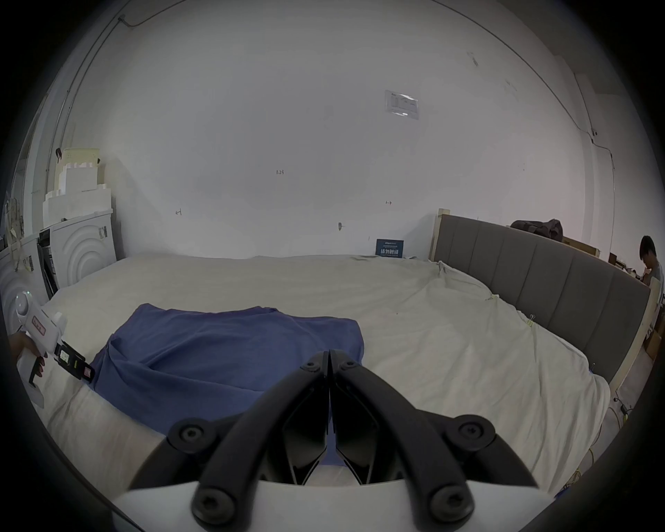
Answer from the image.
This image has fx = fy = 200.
Input: What is the depth value of the spot at <165, 196>, in m?
Output: 0.868 m
Input: At what distance from the camera does the spot at <355, 211> appear, in m?
Output: 1.053 m
Input: Depth reading at the spot at <340, 264>, in m?
Output: 0.932 m
Input: The spot at <181, 260>: how much farther than the spot at <355, 317>, in m?
Output: 0.360 m
Input: How far is the spot at <392, 240> from where the picture was taken, in m?
Output: 1.130 m
